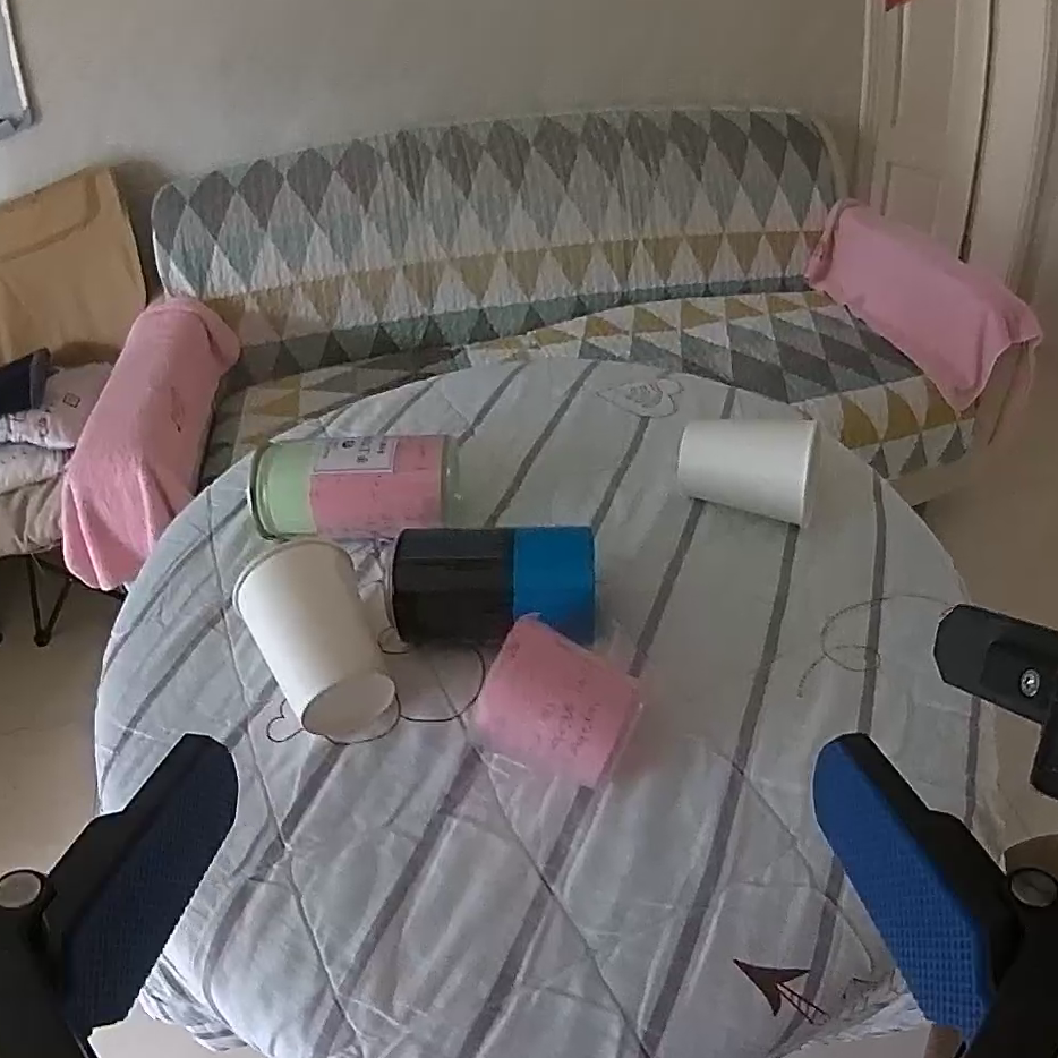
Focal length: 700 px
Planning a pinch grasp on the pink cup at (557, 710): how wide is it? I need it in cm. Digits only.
6.7
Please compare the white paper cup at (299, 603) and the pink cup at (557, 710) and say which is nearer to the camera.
pink cup
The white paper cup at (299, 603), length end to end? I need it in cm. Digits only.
10.8
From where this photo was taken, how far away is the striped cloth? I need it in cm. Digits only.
25.5
